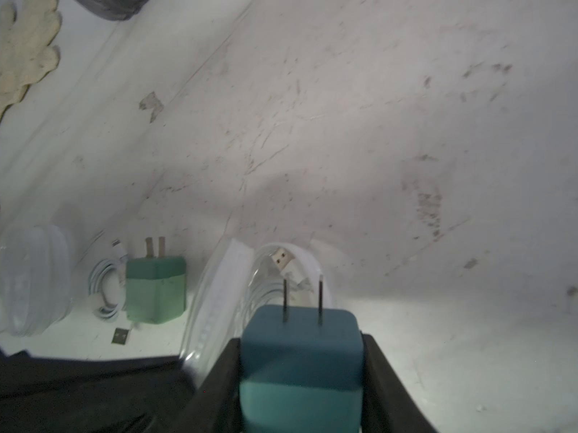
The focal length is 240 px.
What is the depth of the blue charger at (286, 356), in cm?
7.8
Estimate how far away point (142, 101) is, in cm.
24.1
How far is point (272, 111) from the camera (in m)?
0.18
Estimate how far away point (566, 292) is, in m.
0.12
